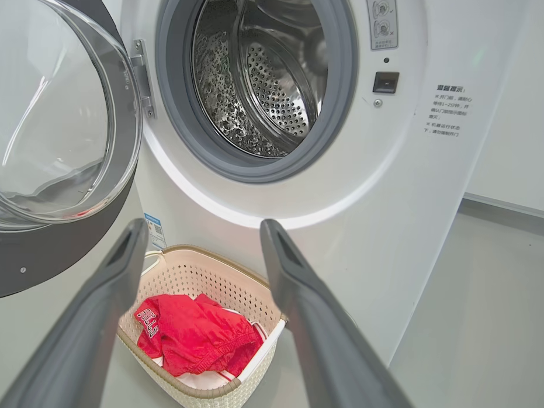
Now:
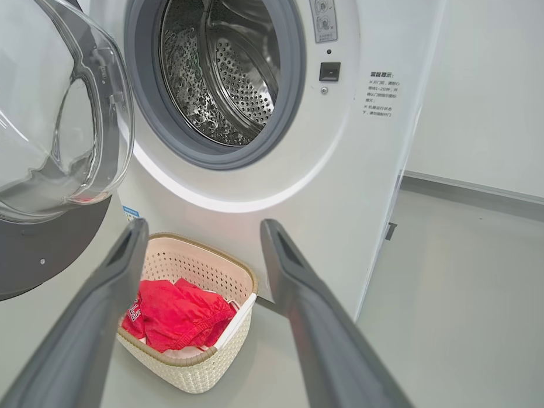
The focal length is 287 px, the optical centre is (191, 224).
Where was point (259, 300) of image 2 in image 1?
[286, 325]
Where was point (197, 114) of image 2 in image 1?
[225, 121]
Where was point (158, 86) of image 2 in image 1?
[188, 92]
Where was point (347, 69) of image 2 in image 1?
[407, 80]
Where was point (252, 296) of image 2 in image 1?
[281, 323]
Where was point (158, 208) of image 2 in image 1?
[181, 219]
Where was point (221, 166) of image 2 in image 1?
[253, 179]
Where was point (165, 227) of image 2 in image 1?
[188, 239]
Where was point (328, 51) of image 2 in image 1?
[385, 59]
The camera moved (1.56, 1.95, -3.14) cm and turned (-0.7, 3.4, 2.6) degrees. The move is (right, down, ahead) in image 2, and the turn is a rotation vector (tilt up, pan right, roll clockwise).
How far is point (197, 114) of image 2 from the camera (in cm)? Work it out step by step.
In image 1: (225, 121)
Lens distortion: small
Corrected for the turn = (225, 121) rotated by (0.7, -3.4, -2.6) degrees = (203, 116)
Parallax in x = 203 - 197 = 6 px, too small to triangulate
Depth by eye ≈ 50.6 cm
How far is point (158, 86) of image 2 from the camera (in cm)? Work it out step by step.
In image 1: (188, 92)
Lens distortion: small
Corrected for the turn = (188, 92) rotated by (0.7, -3.4, -2.6) degrees = (165, 88)
Parallax in x = 165 - 158 = 7 px, too small to triangulate
Depth by eye ≈ 52.4 cm
